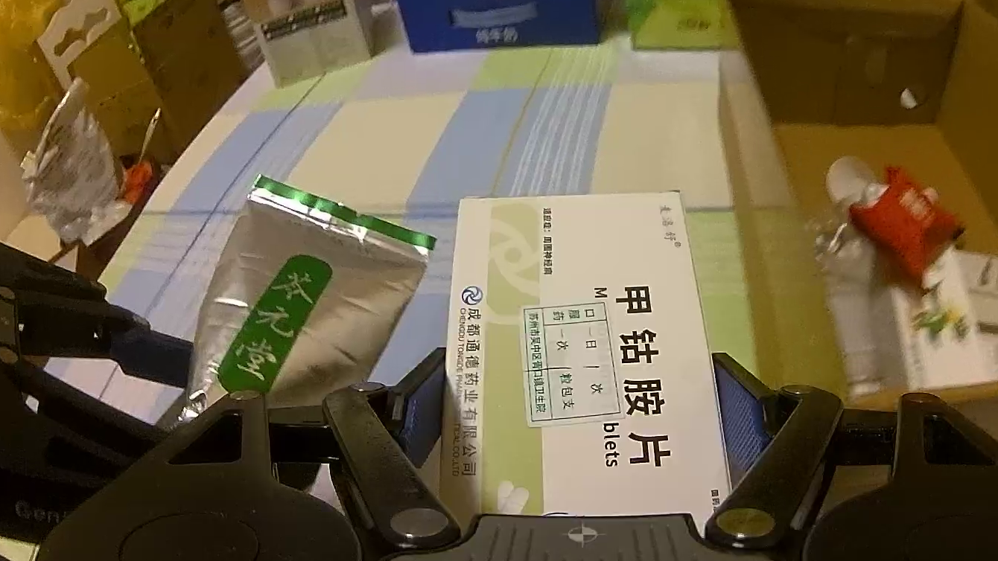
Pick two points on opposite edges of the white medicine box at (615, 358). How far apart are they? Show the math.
Real span ~ 6.5 cm
Opposite edges: (446, 354), (711, 361)
Span in pixels = sqrt((711 - 446)**2 + (361 - 354)**2) = 265 px
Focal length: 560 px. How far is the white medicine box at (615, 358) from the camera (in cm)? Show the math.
Distance from the camera = focal length * real span / span in pixels = 560 * 6.5 / 265 = 13.7 cm
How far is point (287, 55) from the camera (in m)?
0.590
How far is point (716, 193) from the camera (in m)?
0.402
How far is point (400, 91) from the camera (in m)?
0.562
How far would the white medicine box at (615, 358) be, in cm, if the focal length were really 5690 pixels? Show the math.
Distance from the camera = focal length * real span / span in pixels = 5690 * 6.5 / 265 = 139.6 cm
